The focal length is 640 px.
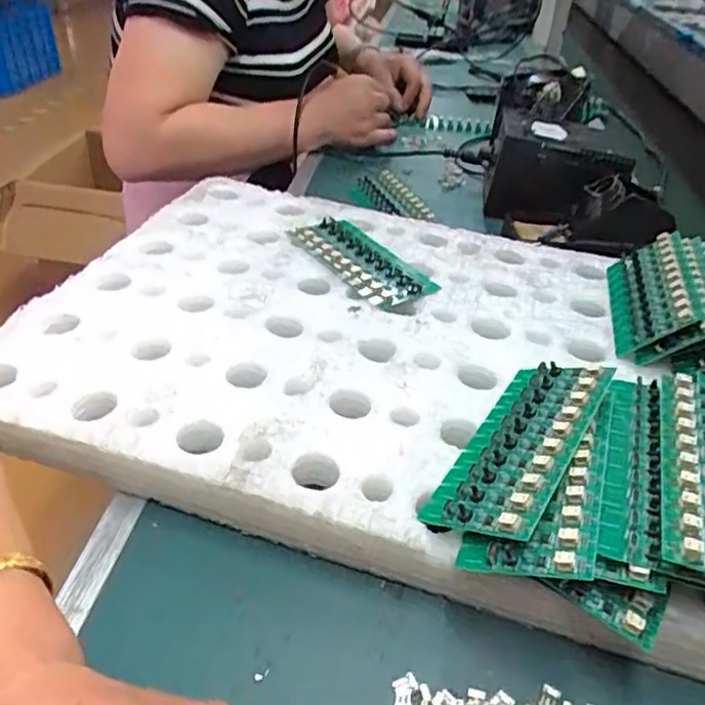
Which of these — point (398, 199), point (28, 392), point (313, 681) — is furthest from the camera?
point (398, 199)

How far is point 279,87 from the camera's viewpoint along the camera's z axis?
2.736ft

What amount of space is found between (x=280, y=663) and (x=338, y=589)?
1.96 inches

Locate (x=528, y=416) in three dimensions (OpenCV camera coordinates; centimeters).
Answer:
(10.1, 3.7, 36.8)

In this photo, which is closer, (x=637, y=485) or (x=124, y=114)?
(x=637, y=485)

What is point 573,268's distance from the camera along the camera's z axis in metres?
0.575

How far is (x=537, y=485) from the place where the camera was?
31.4cm

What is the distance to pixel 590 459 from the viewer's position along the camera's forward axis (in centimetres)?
33.3

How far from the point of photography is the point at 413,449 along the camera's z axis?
1.215 ft

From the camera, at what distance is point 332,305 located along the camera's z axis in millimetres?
485

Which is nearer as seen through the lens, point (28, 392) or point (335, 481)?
point (335, 481)

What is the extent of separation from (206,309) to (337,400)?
132mm

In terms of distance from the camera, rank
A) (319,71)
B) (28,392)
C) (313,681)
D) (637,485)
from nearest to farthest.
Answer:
(313,681), (637,485), (28,392), (319,71)

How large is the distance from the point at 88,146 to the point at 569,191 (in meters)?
1.647

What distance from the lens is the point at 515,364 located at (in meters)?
0.439

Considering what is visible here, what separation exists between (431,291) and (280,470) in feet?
0.735

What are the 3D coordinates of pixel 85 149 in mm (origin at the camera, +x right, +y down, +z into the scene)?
(-805, -613, 1933)

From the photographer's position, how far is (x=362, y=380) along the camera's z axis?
416 millimetres

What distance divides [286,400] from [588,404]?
6.91 inches

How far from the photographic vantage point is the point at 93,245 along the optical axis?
1493 mm

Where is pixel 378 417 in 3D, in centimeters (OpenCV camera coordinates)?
(1.6, 4.0, 38.9)

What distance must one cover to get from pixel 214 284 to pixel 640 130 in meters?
0.889

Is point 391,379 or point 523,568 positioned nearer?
point 523,568
